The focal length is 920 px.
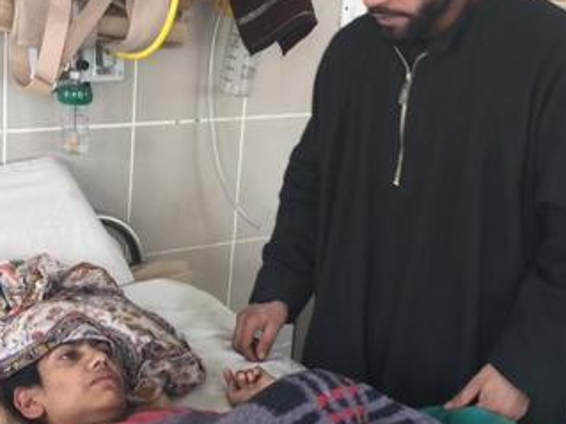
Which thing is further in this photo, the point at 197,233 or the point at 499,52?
the point at 197,233

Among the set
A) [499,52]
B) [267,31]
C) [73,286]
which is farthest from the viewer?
[267,31]

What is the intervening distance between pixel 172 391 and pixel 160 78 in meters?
0.90

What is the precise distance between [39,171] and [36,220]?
0.15 m

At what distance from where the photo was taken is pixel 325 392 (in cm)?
123

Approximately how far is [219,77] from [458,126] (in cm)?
102

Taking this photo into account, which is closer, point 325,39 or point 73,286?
point 73,286

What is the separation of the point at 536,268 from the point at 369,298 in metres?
0.30

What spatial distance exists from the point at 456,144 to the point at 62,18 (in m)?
0.84

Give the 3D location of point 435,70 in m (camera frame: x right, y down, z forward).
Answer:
(0.24, -0.22, 1.47)

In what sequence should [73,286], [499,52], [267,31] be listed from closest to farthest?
1. [499,52]
2. [73,286]
3. [267,31]

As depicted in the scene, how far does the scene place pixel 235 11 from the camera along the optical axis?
2154 mm

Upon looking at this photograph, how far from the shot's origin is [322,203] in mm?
1674

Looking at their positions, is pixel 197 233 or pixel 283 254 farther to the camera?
pixel 197 233

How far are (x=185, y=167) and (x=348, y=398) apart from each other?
4.05 ft

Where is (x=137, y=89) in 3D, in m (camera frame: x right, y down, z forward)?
(-0.35, -0.30, 2.22)

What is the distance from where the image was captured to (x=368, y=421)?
1253 millimetres

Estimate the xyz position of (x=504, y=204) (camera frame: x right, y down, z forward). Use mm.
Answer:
(335, -11, 1450)

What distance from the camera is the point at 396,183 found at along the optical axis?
5.04 ft

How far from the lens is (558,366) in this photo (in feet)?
4.63

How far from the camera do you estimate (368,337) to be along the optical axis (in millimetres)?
1644

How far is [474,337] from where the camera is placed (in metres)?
1.52

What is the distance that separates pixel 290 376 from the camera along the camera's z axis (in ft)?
4.10
